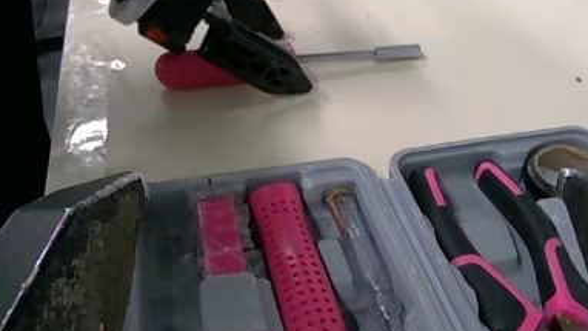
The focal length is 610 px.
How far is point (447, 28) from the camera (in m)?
0.442
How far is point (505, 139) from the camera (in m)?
0.308
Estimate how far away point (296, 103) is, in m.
0.356
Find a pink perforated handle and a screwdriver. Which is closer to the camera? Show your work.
Pink perforated handle: pixel (304, 291), depth ≈ 23.3 cm
Screwdriver: pixel (183, 70), depth ≈ 35.9 cm
Depths: 23.3 < 35.9
Closer: pink perforated handle
